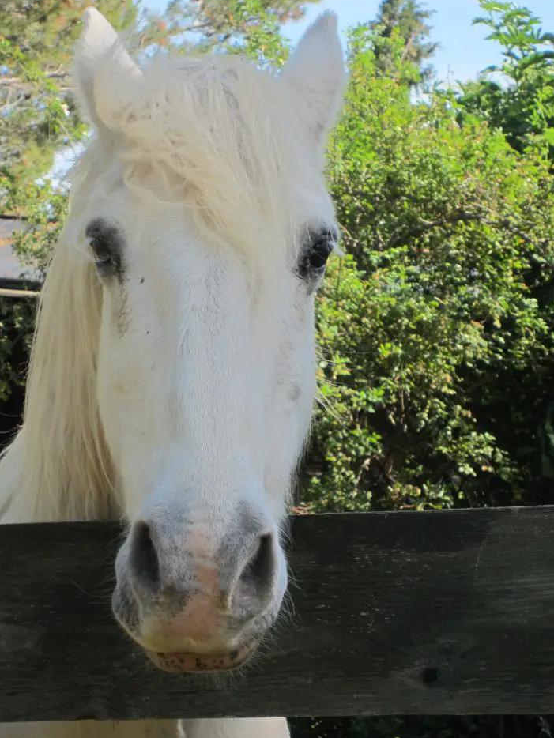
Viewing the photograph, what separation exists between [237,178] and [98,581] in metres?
0.86

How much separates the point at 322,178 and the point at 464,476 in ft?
9.70

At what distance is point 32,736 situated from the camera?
1.79 meters

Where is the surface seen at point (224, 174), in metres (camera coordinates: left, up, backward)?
(0.11, 0.41, -1.62)

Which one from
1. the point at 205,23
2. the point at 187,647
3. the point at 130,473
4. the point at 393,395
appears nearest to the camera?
the point at 187,647

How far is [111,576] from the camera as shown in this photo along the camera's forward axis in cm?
140

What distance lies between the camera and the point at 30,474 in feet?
6.41

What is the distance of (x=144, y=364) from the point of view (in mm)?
1548

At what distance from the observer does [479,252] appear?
465 cm

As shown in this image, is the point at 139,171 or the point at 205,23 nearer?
the point at 139,171

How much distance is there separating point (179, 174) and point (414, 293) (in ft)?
9.58

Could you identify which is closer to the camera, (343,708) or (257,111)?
(343,708)

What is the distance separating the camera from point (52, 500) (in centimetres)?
188

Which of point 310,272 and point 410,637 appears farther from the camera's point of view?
point 310,272

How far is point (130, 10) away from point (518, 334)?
10.4 metres

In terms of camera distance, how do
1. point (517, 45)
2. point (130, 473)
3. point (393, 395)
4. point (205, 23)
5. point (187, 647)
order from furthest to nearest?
point (205, 23) > point (517, 45) > point (393, 395) > point (130, 473) > point (187, 647)

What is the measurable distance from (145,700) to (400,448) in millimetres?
3523

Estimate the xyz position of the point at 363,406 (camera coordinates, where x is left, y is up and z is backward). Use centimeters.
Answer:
(-48, -21, -437)

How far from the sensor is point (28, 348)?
6506 mm

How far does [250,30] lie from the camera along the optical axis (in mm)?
5942

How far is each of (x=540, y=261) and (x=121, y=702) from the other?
3806 millimetres

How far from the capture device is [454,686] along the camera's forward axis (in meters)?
1.37

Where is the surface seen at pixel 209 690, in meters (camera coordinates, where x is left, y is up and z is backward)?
(0.12, -0.57, -1.38)
